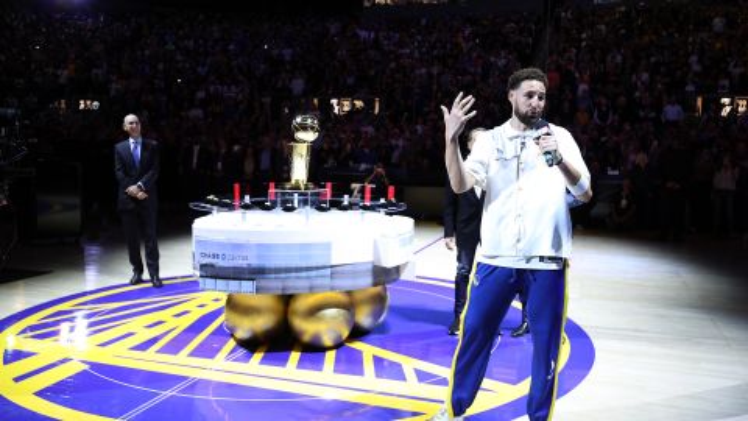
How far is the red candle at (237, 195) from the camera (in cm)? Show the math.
Edge pixels: (237, 182), (237, 209)
Real span ≈ 19.2 cm
Span in pixels = 209 − 182 = 27 px
Focal length ≈ 770 px
Distance from the camera = focal length × real span / span in pixels = 770 × 19.2 / 27 = 547.6 cm
